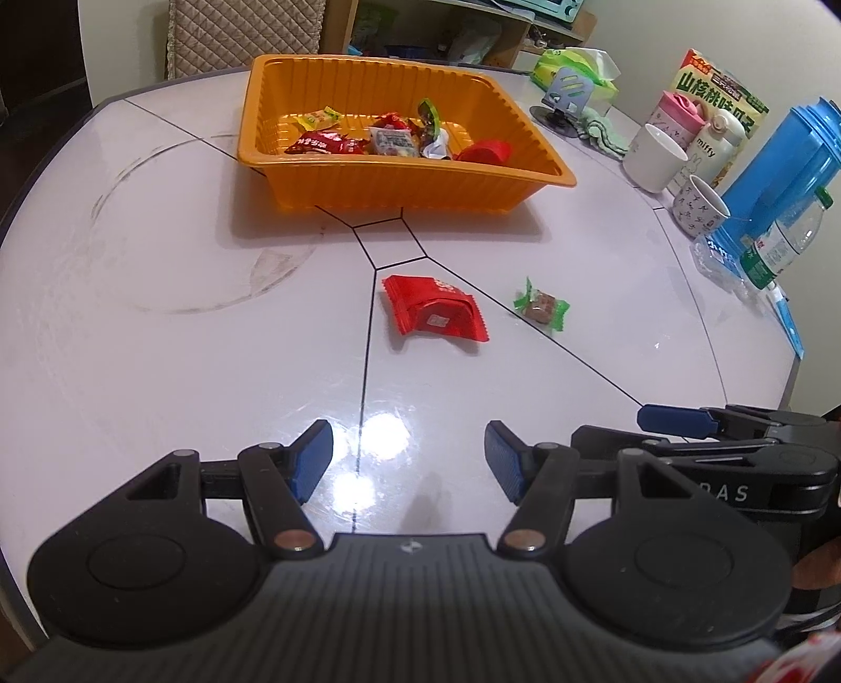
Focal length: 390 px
Hey, how wide's the red packet located at 427,304 in cm?
Answer:
3.4 cm
Compute the real length of the red packet located at 427,304. Use cm.
Answer:
5.8 cm
what depth is the orange plastic bin at
Use cm.
Answer:
33.9 cm
Between the red packet located at 427,304 and the green packet located at 535,304, which is further from where the shot was taken?
Answer:
the green packet
